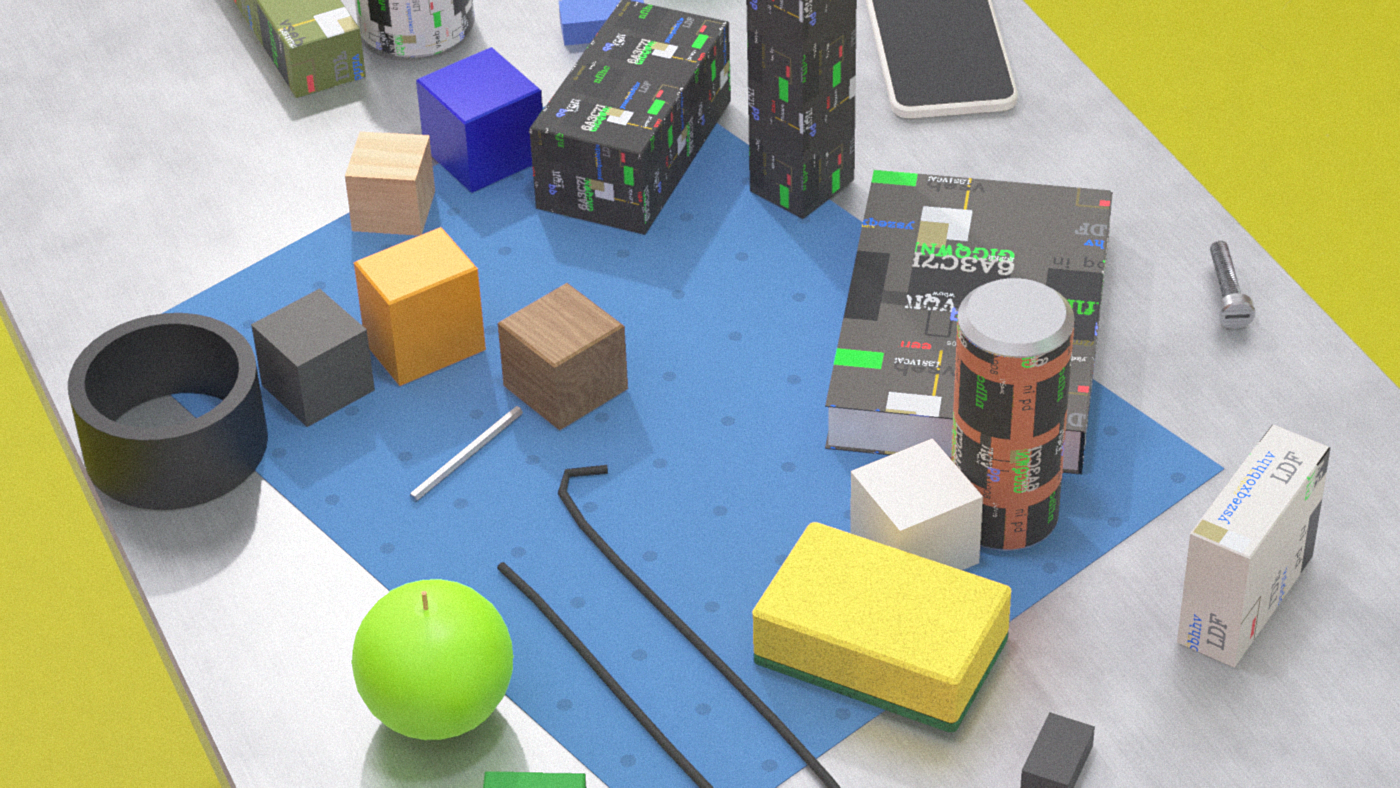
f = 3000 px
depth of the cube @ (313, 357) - 1.49 m
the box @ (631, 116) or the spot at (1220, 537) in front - the spot at (1220, 537)
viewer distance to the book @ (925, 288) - 1.54 m
